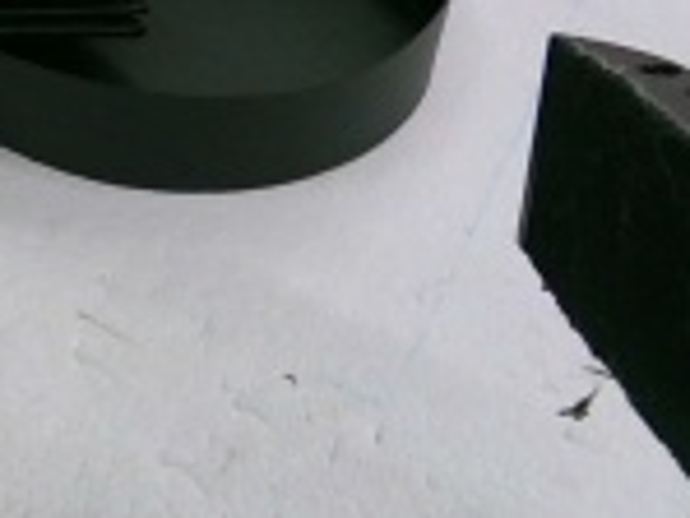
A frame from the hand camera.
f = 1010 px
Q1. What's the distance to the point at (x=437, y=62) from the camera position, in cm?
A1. I'd estimate 30.1 cm.

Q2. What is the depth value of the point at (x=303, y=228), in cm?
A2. Maybe 24.2 cm.

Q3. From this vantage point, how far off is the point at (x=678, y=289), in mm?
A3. Roughly 94 mm from the viewpoint.

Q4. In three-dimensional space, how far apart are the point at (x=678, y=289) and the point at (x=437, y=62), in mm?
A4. Roughly 215 mm.

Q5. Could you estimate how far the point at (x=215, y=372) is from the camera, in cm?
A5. It's roughly 20.8 cm from the lens.

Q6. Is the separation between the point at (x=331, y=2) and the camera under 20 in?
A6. Yes

